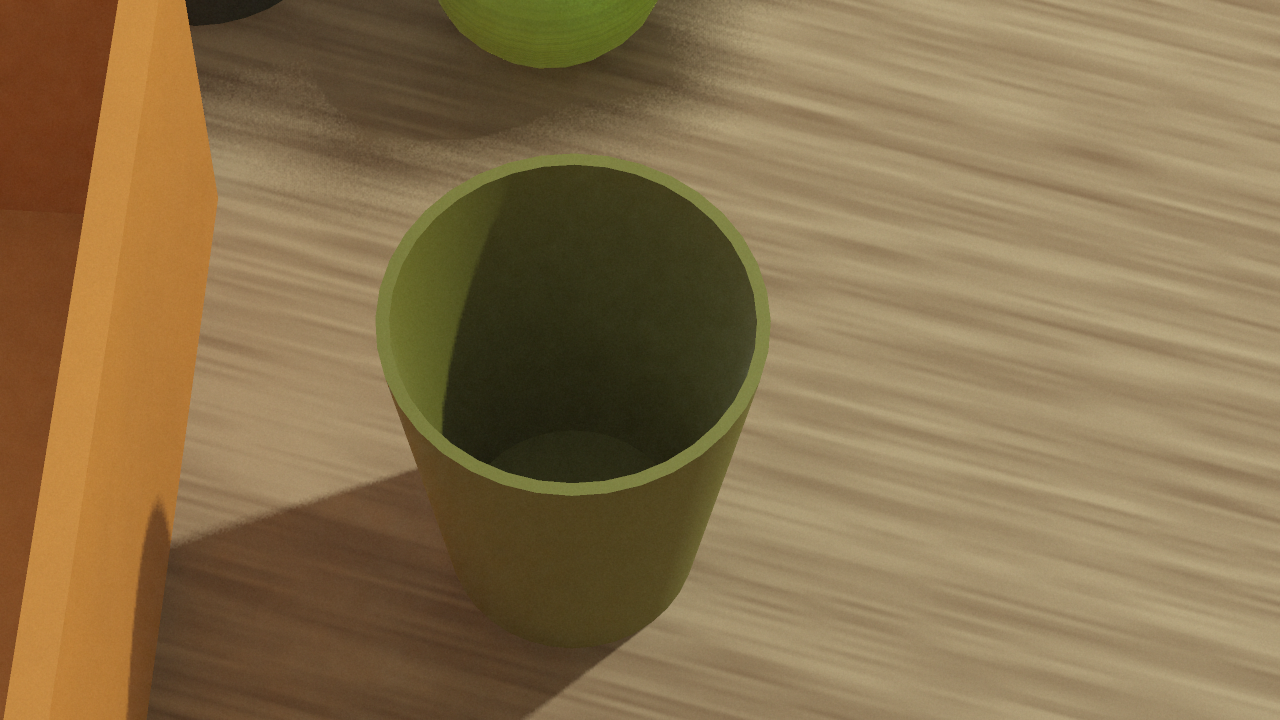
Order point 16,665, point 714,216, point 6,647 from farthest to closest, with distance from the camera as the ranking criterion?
point 6,647
point 714,216
point 16,665

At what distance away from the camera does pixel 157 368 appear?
0.80 m

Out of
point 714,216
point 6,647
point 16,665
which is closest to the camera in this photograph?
point 16,665

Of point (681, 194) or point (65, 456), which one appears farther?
point (681, 194)

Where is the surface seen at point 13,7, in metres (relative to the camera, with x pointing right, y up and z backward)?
(-0.146, 0.082, -0.798)

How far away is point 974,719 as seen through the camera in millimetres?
816

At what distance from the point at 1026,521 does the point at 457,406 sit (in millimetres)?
145

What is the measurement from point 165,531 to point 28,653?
138 mm

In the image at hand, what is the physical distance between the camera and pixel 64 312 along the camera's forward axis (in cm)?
86.3

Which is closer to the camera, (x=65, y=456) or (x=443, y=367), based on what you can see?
(x=65, y=456)

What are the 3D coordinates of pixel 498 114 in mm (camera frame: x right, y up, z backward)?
(-37, 64, -898)

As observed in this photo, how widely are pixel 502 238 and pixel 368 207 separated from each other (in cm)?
11.0

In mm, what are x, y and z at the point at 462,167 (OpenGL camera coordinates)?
(-46, 50, -890)

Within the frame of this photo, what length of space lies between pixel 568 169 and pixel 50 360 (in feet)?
0.54

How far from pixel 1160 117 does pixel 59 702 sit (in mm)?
355

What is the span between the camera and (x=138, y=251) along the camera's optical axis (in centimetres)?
76.0

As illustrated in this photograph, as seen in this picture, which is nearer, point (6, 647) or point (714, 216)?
point (714, 216)

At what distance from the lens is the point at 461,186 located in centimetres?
76.2

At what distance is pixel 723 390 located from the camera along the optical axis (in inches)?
30.88

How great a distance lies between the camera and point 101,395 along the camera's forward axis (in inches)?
28.42

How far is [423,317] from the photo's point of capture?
774mm

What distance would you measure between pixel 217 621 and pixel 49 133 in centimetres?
12.8

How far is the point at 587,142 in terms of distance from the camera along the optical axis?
894mm
